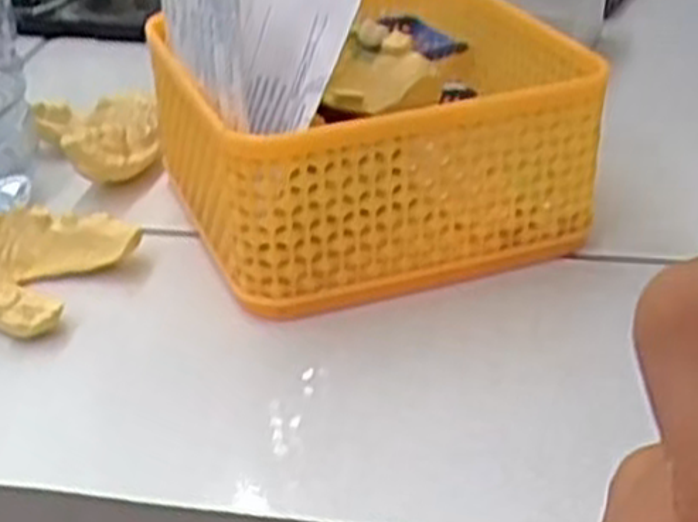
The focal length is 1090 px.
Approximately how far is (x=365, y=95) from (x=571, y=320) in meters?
0.106

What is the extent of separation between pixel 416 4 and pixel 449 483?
9.08 inches

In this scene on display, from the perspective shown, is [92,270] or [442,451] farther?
[92,270]

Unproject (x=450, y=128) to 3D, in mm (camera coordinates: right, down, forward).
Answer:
(31, -40, 330)

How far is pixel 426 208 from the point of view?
1.131 feet

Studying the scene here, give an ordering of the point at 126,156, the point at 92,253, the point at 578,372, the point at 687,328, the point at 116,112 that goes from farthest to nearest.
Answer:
the point at 116,112
the point at 126,156
the point at 92,253
the point at 578,372
the point at 687,328

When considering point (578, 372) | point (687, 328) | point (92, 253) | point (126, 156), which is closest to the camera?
point (687, 328)

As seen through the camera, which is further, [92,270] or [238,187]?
[92,270]

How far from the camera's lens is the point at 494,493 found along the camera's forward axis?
27.8 centimetres

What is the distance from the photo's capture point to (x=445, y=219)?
0.350 meters

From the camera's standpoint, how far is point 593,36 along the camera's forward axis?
0.551m

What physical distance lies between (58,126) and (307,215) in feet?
0.570

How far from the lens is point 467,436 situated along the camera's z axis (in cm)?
29.8

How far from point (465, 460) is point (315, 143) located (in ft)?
0.326

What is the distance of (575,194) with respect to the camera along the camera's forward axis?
36.3 cm

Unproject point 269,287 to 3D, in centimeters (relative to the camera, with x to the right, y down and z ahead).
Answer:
(-2.5, 0.8, 33.9)

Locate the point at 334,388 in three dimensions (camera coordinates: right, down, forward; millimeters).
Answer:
(-4, 37, 314)

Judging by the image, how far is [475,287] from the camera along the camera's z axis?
36.1 cm

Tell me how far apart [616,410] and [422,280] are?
0.259 ft

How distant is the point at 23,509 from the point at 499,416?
12.9 centimetres

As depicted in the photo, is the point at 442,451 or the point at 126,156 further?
the point at 126,156

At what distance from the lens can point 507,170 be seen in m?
0.348

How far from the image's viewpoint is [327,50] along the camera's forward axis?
0.333 meters
